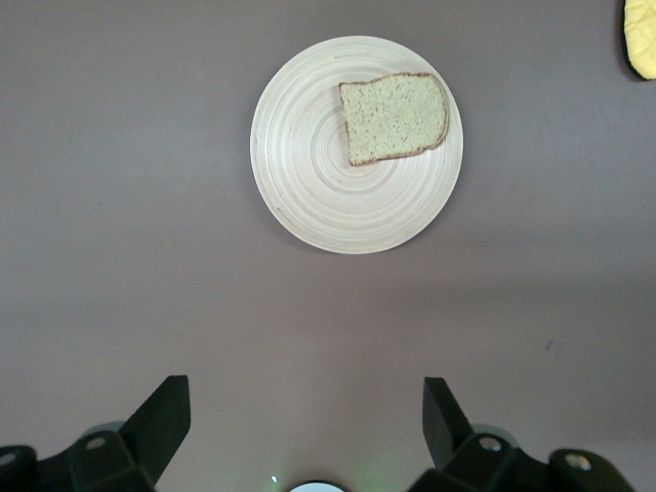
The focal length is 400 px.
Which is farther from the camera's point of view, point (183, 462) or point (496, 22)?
point (183, 462)

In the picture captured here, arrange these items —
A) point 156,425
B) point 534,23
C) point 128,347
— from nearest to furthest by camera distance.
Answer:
point 156,425 → point 534,23 → point 128,347

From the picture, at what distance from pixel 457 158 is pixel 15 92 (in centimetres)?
67.1

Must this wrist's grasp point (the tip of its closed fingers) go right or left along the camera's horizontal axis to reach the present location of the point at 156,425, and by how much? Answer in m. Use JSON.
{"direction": "left", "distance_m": 0.044}

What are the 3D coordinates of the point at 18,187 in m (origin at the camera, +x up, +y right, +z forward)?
(0.101, -0.497, 0.627)

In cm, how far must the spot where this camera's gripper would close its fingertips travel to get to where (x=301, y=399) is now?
54.0

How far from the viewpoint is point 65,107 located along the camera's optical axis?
604mm

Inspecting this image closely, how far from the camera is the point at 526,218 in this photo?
607 millimetres

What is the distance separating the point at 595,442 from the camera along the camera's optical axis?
0.661 meters

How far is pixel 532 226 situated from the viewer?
60.8cm

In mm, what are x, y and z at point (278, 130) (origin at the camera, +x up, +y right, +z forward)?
(173, -76, 572)

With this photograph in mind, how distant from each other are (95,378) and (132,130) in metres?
0.423

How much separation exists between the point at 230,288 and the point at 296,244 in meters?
0.131

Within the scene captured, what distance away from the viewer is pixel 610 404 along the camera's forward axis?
65.0cm

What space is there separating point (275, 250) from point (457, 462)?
550mm

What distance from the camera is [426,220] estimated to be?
0.574m

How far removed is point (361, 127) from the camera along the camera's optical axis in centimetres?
56.0

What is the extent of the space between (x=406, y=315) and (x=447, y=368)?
0.114 m

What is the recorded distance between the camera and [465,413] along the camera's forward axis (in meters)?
0.662

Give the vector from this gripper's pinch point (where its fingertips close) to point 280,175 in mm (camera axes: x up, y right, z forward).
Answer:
(172, -64, 419)

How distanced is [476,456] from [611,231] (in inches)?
25.41

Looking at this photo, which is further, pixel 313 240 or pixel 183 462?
pixel 183 462

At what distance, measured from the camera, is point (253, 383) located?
0.668m

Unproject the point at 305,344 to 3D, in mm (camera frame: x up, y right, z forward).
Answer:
(-155, -42, 653)

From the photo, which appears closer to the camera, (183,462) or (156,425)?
(156,425)

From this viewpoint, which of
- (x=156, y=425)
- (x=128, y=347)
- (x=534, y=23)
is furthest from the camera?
(x=128, y=347)

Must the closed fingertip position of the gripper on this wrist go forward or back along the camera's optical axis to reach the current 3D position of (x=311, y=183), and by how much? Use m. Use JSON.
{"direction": "forward", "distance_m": 0.427}
